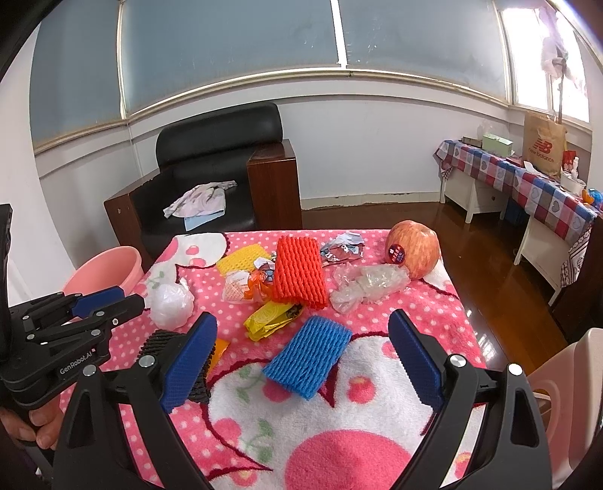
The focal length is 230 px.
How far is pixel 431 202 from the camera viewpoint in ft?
5.58

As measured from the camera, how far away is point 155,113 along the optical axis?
3.837 feet

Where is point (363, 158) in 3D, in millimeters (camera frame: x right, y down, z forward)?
(426, -634, 1514)

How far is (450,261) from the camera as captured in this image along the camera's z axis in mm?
1103

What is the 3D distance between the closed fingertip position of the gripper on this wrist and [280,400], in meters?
0.12

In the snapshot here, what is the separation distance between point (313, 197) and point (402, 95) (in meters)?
1.00

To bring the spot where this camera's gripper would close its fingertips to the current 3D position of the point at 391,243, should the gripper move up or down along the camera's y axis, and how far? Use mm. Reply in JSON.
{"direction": "up", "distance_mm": 43}

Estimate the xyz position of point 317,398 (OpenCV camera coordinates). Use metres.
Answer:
(0.014, 0.141, 0.185)

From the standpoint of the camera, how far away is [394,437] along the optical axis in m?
0.14

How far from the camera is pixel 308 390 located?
179 mm

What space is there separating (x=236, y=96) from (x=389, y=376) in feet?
5.11

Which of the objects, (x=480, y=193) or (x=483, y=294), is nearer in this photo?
(x=483, y=294)

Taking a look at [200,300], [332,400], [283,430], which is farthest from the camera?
[200,300]

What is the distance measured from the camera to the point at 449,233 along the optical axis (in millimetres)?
1320

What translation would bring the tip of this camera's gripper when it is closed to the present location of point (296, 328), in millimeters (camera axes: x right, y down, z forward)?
(-8, 57, 133)

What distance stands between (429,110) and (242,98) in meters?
1.31

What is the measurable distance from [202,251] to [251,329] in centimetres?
23.3

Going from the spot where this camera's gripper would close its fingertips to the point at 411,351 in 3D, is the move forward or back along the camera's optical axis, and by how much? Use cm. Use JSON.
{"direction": "back", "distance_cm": 4.5}

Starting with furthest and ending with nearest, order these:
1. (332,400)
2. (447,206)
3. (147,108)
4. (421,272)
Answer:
1. (447,206)
2. (147,108)
3. (421,272)
4. (332,400)

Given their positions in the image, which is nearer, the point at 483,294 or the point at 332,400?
the point at 332,400

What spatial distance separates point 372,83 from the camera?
1.18 meters

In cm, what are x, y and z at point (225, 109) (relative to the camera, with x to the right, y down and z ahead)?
(-47.9, -86.5, 120.8)

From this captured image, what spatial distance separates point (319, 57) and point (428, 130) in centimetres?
93.7

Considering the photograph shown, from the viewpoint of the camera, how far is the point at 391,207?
1661 mm

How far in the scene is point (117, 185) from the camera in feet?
3.87

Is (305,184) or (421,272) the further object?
(305,184)

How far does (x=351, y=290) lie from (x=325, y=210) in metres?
1.46
